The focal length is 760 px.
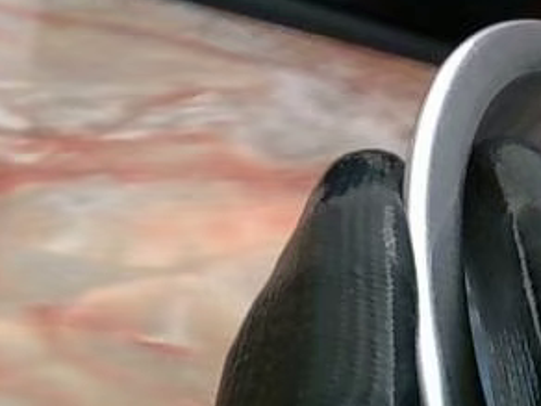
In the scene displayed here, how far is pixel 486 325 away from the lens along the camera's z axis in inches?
2.95

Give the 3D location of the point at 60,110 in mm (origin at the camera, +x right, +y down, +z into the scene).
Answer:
(-131, -59, 496)

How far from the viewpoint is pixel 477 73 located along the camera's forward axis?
108mm

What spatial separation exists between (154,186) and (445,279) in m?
0.365

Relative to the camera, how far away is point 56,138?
0.459 meters

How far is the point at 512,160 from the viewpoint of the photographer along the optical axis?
0.084m

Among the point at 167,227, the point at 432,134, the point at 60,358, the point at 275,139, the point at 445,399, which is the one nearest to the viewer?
the point at 445,399

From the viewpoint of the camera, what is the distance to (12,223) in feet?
1.206

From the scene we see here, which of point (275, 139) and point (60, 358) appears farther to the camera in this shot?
point (275, 139)

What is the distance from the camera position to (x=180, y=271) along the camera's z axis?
361 mm

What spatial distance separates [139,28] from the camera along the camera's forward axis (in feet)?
2.459

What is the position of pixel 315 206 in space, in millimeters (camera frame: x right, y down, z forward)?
(5, 0, 81)

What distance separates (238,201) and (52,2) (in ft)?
1.462

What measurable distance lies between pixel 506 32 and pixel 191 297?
0.796 ft

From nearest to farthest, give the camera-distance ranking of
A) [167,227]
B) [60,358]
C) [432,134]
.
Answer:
[432,134], [60,358], [167,227]

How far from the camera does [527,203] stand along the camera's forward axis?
74 mm

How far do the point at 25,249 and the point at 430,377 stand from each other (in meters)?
0.306

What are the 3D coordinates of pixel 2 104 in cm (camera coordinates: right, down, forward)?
(-16.2, -6.1, 48.5)

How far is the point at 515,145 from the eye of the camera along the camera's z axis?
0.293 feet

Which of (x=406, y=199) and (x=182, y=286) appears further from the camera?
(x=182, y=286)

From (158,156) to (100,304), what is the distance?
0.155 metres

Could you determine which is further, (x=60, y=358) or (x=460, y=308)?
(x=60, y=358)

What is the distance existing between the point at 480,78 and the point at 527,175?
3.2 cm
